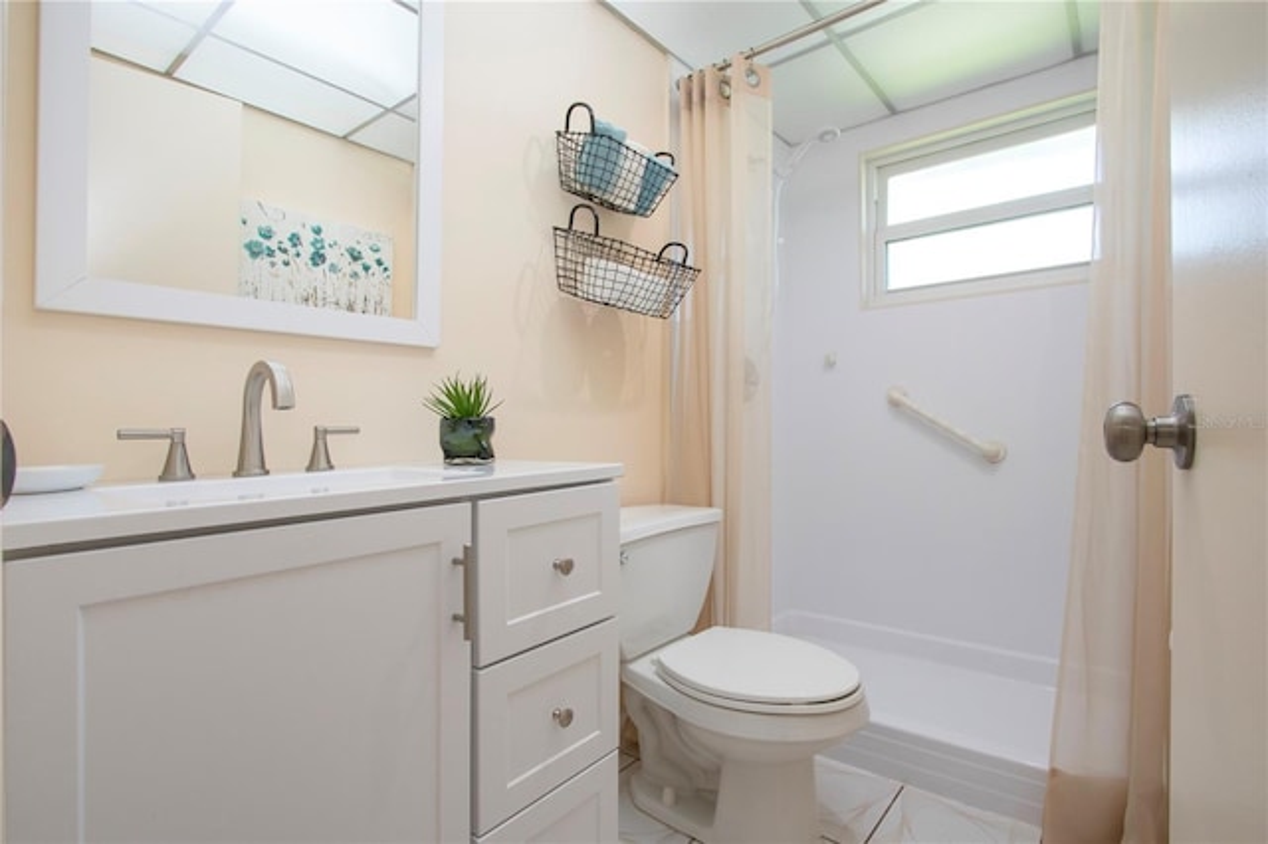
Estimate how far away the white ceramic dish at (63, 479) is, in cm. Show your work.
Edges: (15, 480), (101, 476)
Physical span ≈ 11.0 cm
Span in the image = sqrt((101 - 15)^2 + (480 - 476)^2) = 86 px
Focal length ≈ 590 px
Distance from the camera = focal length * physical span / span in the image = 590 * 11.0 / 86 = 75.5 cm
